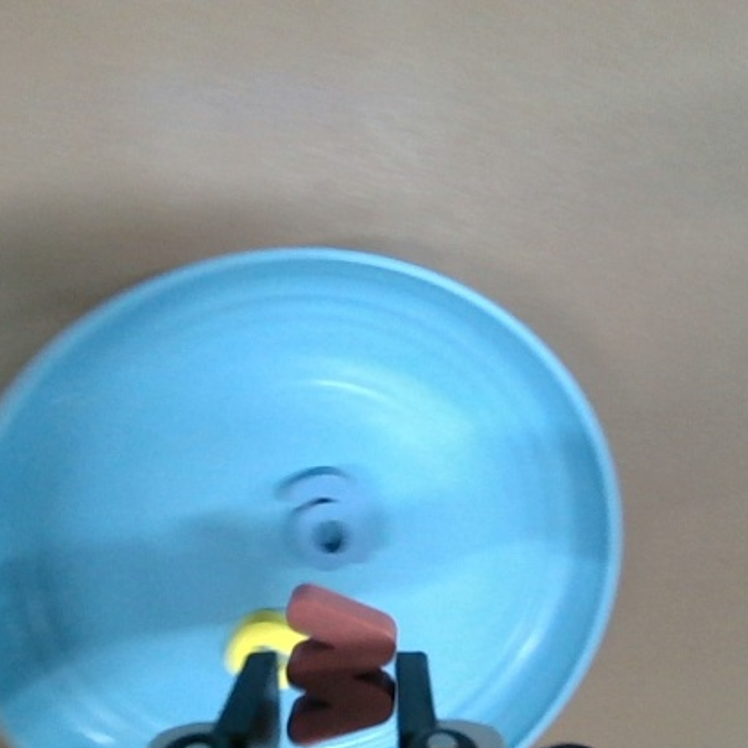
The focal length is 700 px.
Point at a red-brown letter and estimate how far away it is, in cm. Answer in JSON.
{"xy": [338, 655], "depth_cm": 14.5}
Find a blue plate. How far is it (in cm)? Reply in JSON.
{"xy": [108, 467], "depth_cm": 20.5}
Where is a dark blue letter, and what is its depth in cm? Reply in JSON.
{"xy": [327, 524], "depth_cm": 22.1}
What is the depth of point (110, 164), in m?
0.19
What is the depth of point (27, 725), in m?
0.20
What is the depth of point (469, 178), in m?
0.21
